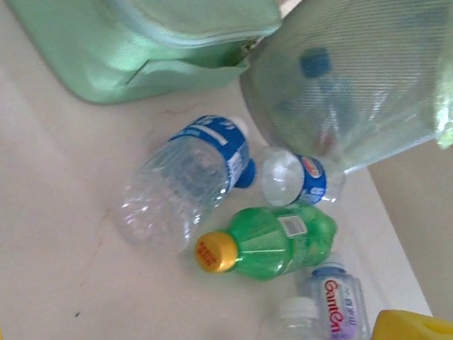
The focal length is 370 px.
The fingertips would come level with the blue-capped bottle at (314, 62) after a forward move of 0.345 m.
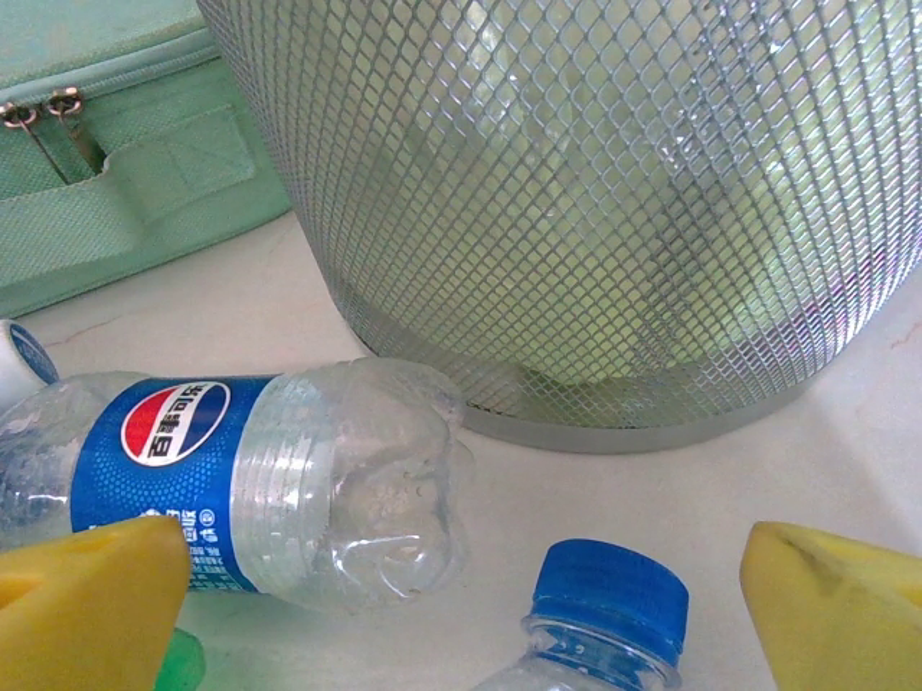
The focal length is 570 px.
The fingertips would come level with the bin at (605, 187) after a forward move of 0.036 m.
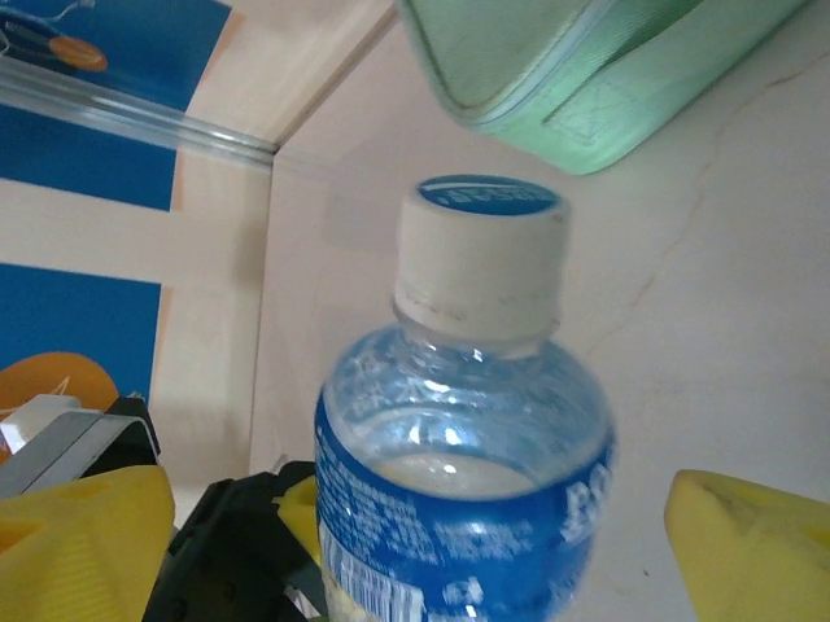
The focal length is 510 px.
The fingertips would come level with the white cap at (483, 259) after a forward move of 0.007 m.
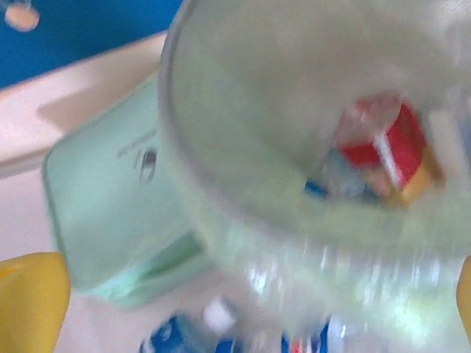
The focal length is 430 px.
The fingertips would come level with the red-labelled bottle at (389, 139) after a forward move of 0.209 m.
